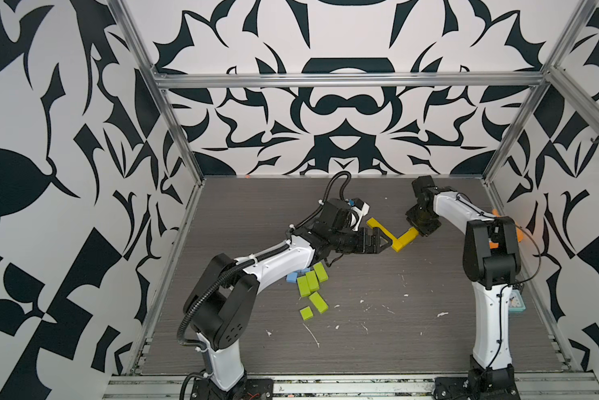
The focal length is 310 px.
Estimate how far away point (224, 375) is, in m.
0.598
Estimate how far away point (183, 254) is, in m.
1.022
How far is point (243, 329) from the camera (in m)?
0.509
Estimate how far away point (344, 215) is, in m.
0.711
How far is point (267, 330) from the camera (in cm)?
85.7
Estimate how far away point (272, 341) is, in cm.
84.6
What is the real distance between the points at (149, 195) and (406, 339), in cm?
88.0
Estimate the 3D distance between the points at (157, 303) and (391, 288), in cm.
73.1
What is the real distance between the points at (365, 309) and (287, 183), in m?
0.593
